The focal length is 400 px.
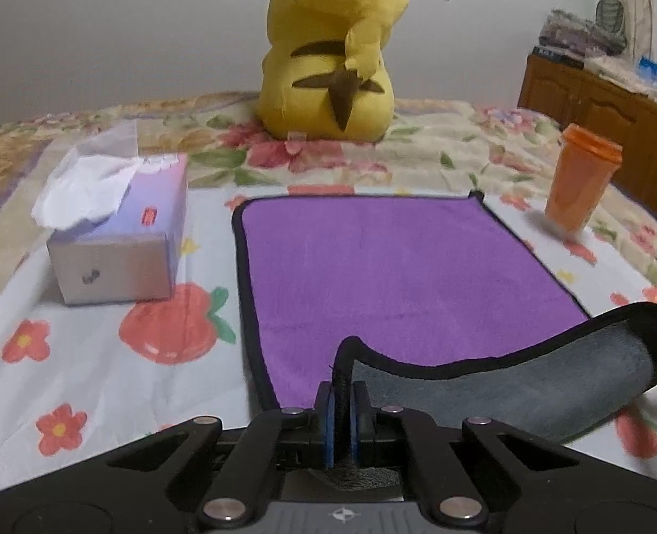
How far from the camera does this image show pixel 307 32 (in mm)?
571

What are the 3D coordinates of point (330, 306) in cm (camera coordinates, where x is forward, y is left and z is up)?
(28.0, -0.1, -2.8)

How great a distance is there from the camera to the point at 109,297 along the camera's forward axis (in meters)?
0.26

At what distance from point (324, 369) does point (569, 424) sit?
0.15 meters

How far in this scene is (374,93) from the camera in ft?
2.01

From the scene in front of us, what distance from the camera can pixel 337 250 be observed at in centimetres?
34.1

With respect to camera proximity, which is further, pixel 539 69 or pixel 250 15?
pixel 539 69

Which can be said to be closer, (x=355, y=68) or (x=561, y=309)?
(x=561, y=309)

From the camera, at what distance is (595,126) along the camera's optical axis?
131.5cm

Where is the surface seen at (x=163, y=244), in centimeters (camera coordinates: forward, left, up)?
(24.8, 10.9, 1.6)

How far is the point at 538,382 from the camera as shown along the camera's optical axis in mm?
206

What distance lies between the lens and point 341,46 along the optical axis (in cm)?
56.7

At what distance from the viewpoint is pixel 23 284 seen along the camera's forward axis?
25.7 centimetres

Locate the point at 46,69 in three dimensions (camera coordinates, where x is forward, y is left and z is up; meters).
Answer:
(1.168, 1.144, 0.824)

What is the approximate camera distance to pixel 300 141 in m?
0.63

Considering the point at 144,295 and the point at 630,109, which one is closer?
the point at 144,295

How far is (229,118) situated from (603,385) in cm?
72.5

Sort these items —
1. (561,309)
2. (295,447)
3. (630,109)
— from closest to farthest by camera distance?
1. (295,447)
2. (561,309)
3. (630,109)

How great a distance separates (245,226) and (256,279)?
0.08 meters

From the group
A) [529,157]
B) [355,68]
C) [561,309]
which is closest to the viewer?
[561,309]

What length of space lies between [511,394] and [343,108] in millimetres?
507

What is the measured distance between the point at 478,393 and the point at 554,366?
0.200 feet

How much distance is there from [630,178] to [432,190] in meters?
1.22
